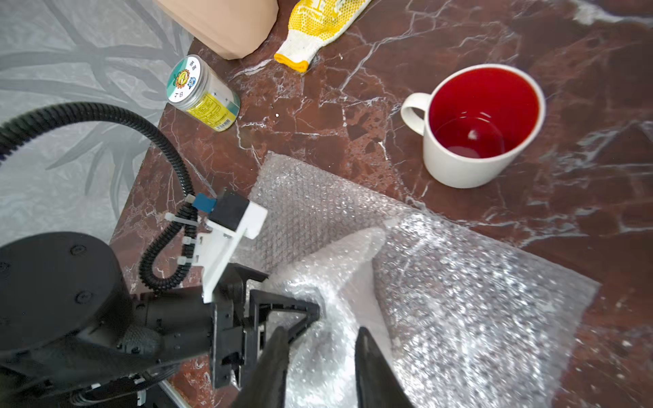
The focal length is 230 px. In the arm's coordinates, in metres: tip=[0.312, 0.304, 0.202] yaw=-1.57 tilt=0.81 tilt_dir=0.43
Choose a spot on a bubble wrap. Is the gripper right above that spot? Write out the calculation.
Bubble wrap: at (481, 308)
Spot straight below the gripper: (386, 293)
Error right in the image ≈ 0.092 m
Error up in the image ≈ -0.009 m
Image right, in the arm's axes = (cos(yaw), sin(yaw)) = (cos(-1.57), sin(-1.57)) = (0.001, -1.000)
Image up, in the arm's axes = (-sin(yaw), cos(yaw)) = (1.000, 0.001)
Move = error right * image right + error up * image up = 0.092 * (0.001, -1.000) + (-0.009) * (1.000, 0.001) = (-0.009, -0.092) m
Target = tip + move = (0.312, 0.304) + (-0.009, -0.092) = (0.303, 0.212) m
Length of the move = sqrt((-0.009)^2 + (-0.092)^2) = 0.092 m
Lined up (within 0.02 m)? 0.092 >= 0.02, so no
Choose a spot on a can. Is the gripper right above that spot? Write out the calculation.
Can: at (200, 94)
Spot straight below the gripper: (386, 293)
Error right in the image ≈ -0.252 m
Error up in the image ≈ 0.268 m
Image right, in the arm's axes = (cos(yaw), sin(yaw)) = (cos(-1.57), sin(-1.57)) = (0.001, -1.000)
Image up, in the arm's axes = (-sin(yaw), cos(yaw)) = (1.000, 0.001)
Move = error right * image right + error up * image up = -0.252 * (0.001, -1.000) + 0.268 * (1.000, 0.001) = (0.268, 0.252) m
Target = tip + move = (0.312, 0.304) + (0.268, 0.252) = (0.580, 0.556) m
Length of the move = sqrt(0.268^2 + 0.252^2) = 0.368 m
Lined up (within 0.02 m)? 0.368 >= 0.02, so no
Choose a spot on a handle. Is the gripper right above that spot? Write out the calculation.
Handle: at (418, 101)
Spot straight below the gripper: (386, 293)
Error right in the image ≈ 0.051 m
Error up in the image ≈ 0.179 m
Image right, in the arm's axes = (cos(yaw), sin(yaw)) = (cos(-1.57), sin(-1.57)) = (0.001, -1.000)
Image up, in the arm's axes = (-sin(yaw), cos(yaw)) = (1.000, 0.001)
Move = error right * image right + error up * image up = 0.051 * (0.001, -1.000) + 0.179 * (1.000, 0.001) = (0.179, -0.051) m
Target = tip + move = (0.312, 0.304) + (0.179, -0.051) = (0.491, 0.253) m
Length of the move = sqrt(0.179^2 + (-0.051)^2) = 0.186 m
Lined up (within 0.02 m)? 0.186 >= 0.02, so no
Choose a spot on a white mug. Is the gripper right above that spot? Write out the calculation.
White mug: at (493, 94)
Spot straight below the gripper: (386, 293)
Error right in the image ≈ 0.116 m
Error up in the image ≈ 0.175 m
Image right, in the arm's axes = (cos(yaw), sin(yaw)) = (cos(-1.57), sin(-1.57)) = (0.001, -1.000)
Image up, in the arm's axes = (-sin(yaw), cos(yaw)) = (1.000, 0.001)
Move = error right * image right + error up * image up = 0.116 * (0.001, -1.000) + 0.175 * (1.000, 0.001) = (0.175, -0.116) m
Target = tip + move = (0.312, 0.304) + (0.175, -0.116) = (0.487, 0.188) m
Length of the move = sqrt(0.175^2 + (-0.116)^2) = 0.210 m
Lined up (within 0.02 m)? 0.210 >= 0.02, so no
